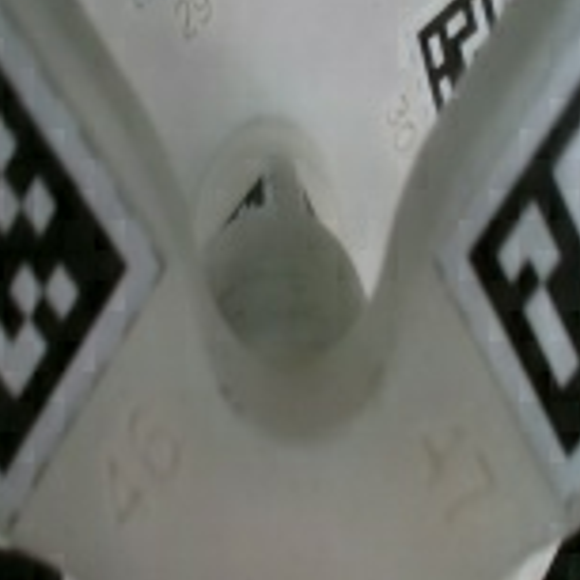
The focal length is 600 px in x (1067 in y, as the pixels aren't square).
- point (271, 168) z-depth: 14.6 centimeters.
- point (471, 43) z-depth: 17.1 centimeters.
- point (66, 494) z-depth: 6.3 centimeters.
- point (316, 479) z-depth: 6.4 centimeters.
